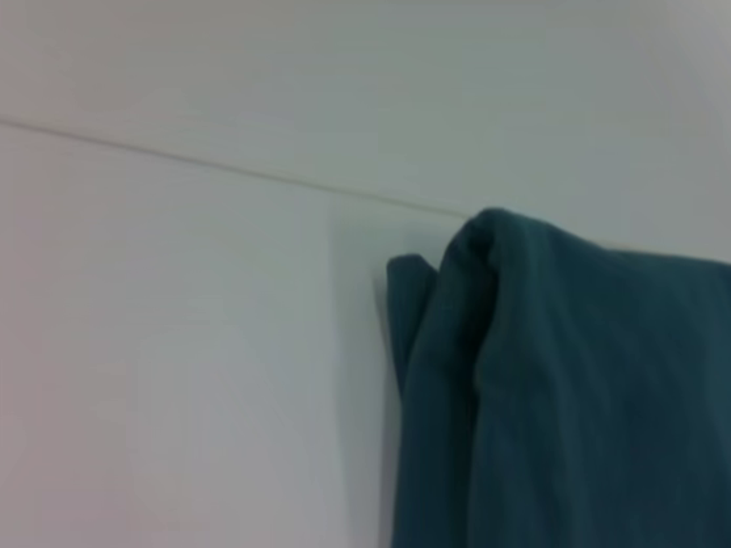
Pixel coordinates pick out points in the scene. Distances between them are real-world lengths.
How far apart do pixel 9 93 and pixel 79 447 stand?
0.492 ft

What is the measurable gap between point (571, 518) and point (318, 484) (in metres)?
0.082

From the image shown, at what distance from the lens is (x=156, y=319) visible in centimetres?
25.6

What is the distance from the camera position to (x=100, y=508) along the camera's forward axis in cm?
21.1

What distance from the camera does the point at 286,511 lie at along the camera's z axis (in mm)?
229

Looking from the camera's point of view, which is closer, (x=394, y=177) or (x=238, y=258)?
(x=238, y=258)

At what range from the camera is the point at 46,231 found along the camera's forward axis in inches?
10.37

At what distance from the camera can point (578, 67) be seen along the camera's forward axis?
0.486 m

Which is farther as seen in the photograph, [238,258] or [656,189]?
[656,189]

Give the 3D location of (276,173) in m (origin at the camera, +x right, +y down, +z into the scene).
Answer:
(-0.036, -0.041, 0.322)

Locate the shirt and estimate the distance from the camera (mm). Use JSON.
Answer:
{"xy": [588, 416], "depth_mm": 281}

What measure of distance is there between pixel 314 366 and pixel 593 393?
101 mm

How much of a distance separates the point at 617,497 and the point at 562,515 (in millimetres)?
25

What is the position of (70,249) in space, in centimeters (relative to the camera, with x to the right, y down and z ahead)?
(-9.6, -0.8, 26.2)

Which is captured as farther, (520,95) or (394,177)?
(520,95)

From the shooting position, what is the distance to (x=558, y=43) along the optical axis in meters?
0.498

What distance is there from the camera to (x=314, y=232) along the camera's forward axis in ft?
1.008

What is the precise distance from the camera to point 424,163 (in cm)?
36.2
